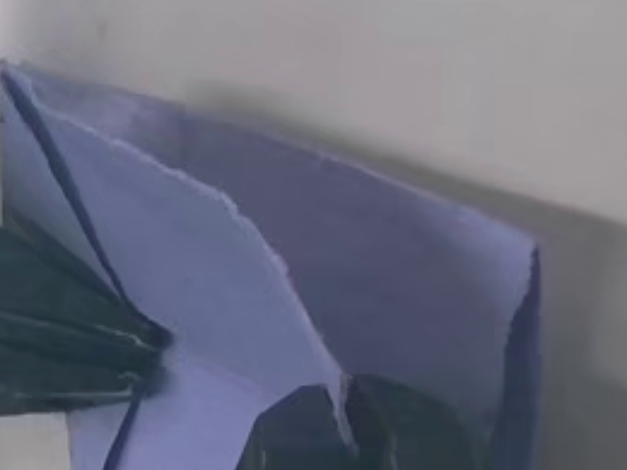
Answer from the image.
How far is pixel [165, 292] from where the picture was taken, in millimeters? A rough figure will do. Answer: I'd say 132 millimetres.
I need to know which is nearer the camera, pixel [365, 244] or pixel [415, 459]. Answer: Looks like pixel [415, 459].
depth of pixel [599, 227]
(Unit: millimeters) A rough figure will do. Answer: I'd estimate 101 millimetres.
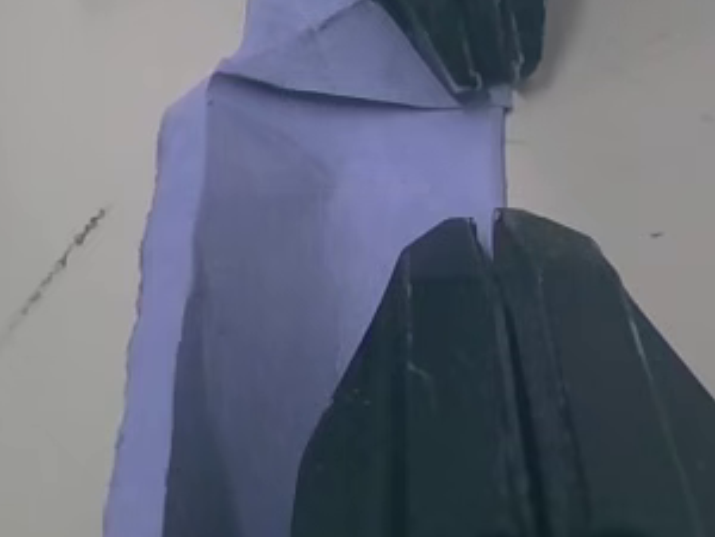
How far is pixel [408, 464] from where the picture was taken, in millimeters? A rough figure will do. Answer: I'd say 64 millimetres.
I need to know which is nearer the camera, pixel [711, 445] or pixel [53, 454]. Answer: Looks like pixel [711, 445].
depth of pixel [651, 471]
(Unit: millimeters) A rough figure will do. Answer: I'd estimate 62 millimetres.
